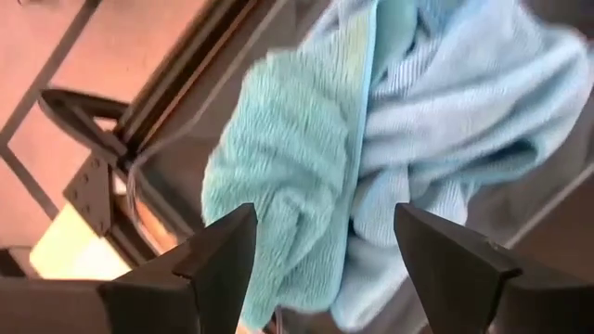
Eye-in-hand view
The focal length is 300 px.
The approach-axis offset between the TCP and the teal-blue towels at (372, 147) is 2.6 inches.
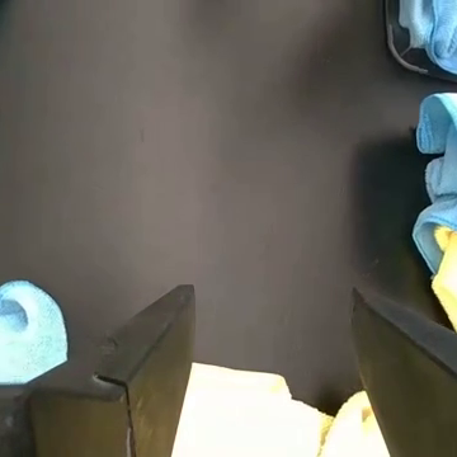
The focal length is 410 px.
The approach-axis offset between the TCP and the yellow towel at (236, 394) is 4.6 inches.
